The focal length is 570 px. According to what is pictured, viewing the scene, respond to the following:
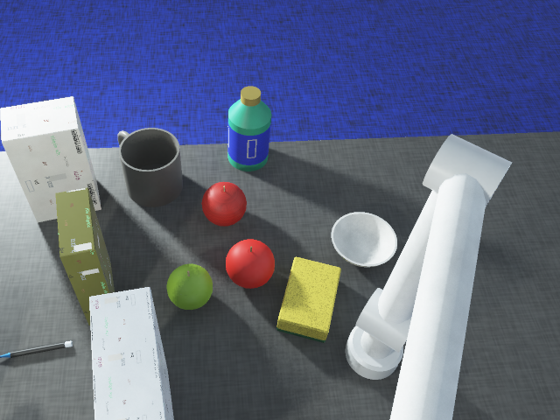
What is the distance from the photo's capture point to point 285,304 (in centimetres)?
74.1

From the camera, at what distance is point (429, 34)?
2260mm

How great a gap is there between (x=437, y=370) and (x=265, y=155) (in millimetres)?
568

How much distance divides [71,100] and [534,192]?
72.4 centimetres

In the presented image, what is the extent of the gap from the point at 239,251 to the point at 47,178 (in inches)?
11.18

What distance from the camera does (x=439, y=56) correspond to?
2.178 metres

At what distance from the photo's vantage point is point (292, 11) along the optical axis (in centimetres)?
229.6

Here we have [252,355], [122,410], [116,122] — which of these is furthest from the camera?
[116,122]

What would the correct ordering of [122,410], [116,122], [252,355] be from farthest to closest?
[116,122]
[252,355]
[122,410]

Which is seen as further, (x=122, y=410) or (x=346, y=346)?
(x=346, y=346)

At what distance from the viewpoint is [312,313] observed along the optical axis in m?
0.736

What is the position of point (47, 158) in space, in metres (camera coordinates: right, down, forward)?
(-0.309, -0.068, 0.738)

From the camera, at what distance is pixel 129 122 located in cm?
184.6

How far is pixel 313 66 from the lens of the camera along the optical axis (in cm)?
208.9

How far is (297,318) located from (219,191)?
215 mm

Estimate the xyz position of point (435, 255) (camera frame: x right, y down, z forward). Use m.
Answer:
(0.122, 0.036, 0.454)

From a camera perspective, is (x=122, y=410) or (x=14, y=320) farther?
(x=14, y=320)

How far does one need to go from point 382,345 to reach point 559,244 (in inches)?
14.87

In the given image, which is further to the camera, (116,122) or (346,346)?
(116,122)

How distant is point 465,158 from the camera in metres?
0.495

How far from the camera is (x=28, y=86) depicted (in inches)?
75.61

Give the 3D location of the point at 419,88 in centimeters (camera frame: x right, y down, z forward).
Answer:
(49.6, -43.2, 205.3)

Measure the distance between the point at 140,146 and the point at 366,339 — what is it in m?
0.446
